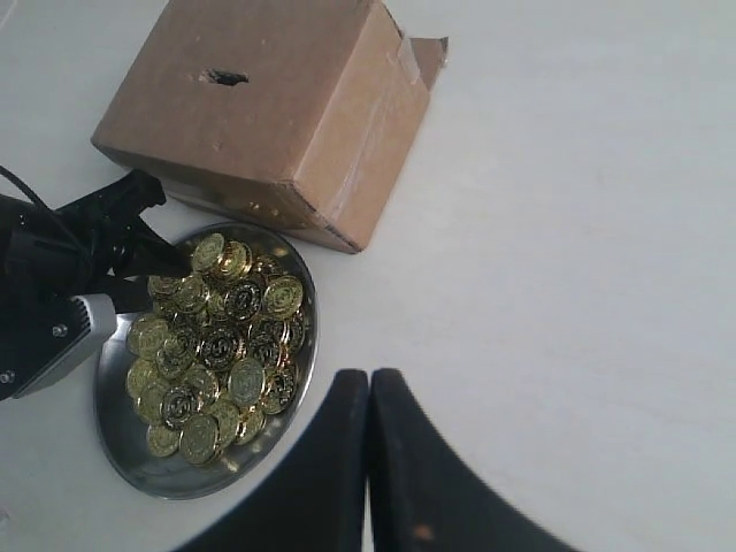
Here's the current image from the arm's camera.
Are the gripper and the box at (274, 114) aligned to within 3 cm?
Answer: no
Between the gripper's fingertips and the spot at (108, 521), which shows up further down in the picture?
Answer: the spot at (108, 521)
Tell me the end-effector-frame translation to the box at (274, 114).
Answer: 5.4 cm left; 3.0 cm up; 25.9 cm forward
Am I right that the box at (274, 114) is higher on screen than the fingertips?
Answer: yes
